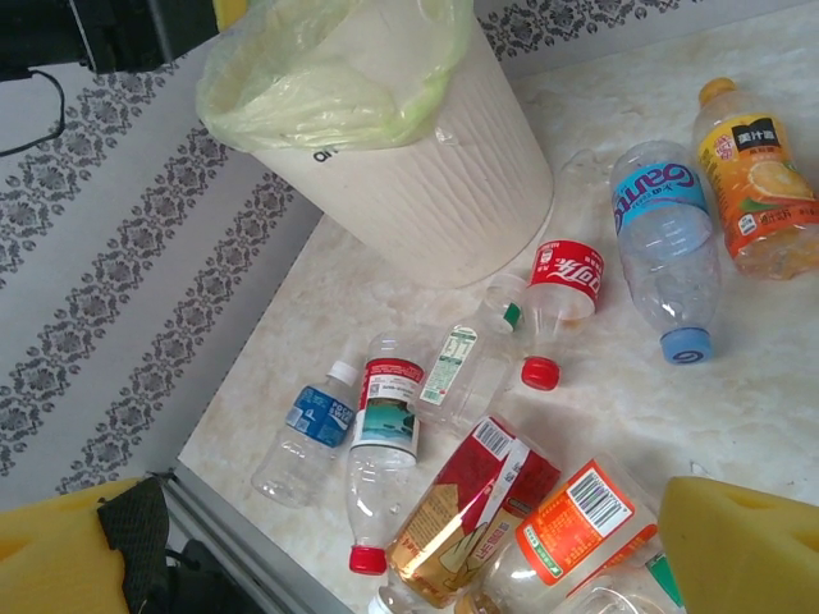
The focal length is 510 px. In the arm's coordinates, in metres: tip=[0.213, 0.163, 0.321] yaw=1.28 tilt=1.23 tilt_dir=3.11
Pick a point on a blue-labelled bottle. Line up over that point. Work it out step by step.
Blue-labelled bottle: at (663, 227)
Going straight down, the gripper lands: below the picture
Error right in the picture ≈ 0.066 m
Error up in the picture ≈ 0.266 m
Picture right, in the arm's axes = (cos(yaw), sin(yaw)) = (cos(1.28), sin(1.28)) = (0.287, 0.958)
Picture up, in the arm's axes = (-sin(yaw), cos(yaw)) = (-0.958, 0.287)
Move = error right × picture right + error up × picture up = 0.066 × (0.287, 0.958) + 0.266 × (-0.958, 0.287) = (-0.236, 0.140) m
Target = tip + move = (0.213, 0.163) + (-0.236, 0.140) = (-0.023, 0.303) m
Distance to move = √((-0.236)² + 0.140²) = 0.274 m
Lined up already (within 0.02 m)? 0.274 ≥ 0.02, so no
